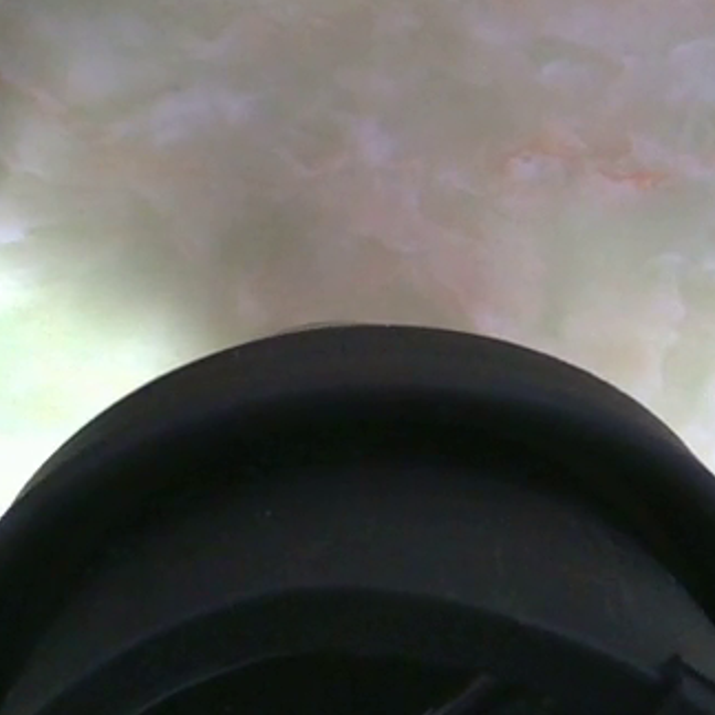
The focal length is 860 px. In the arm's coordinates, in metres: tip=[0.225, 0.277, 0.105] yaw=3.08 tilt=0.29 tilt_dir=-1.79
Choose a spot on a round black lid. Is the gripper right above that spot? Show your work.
Round black lid: at (351, 596)
Going straight down, the gripper lands at: (373, 669)
Gap right in the picture ≈ -0.002 m
Gap up in the picture ≈ 0.023 m
Picture right, in the arm's axes = (cos(yaw), sin(yaw)) = (cos(3.08), sin(3.08)) = (-0.998, 0.062)
Picture up, in the arm's axes = (-sin(yaw), cos(yaw)) = (-0.062, -0.998)
Move = gap right × picture right + gap up × picture up = -0.002 × (-0.998, 0.062) + 0.023 × (-0.062, -0.998) = (0.001, -0.023) m
New position = tip + move = (0.225, 0.277) + (0.001, -0.023) = (0.226, 0.254) m
Distance to move = √(0.001² + (-0.023)²) = 0.023 m
Lined up (within 0.02 m)? 0.023 ≥ 0.02, so no
